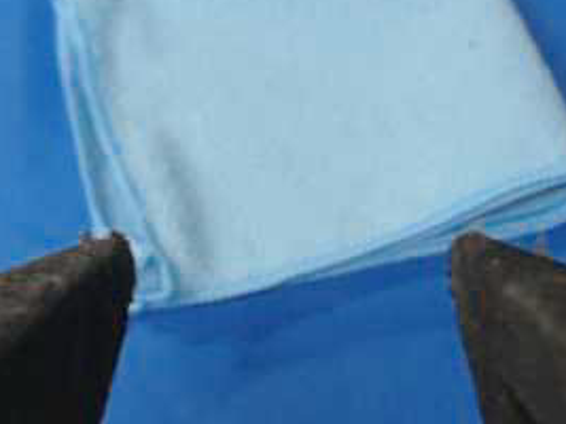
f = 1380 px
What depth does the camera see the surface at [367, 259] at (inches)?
Looks like 15.5 in.

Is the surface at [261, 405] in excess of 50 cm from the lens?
Nope

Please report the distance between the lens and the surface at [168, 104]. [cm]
It's about 43.3 cm away.

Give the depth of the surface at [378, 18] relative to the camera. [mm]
The surface at [378, 18] sits about 448 mm away.

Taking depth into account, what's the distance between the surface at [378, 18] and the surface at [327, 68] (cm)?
Straight line: 2.7 cm.

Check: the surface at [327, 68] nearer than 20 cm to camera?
Nope

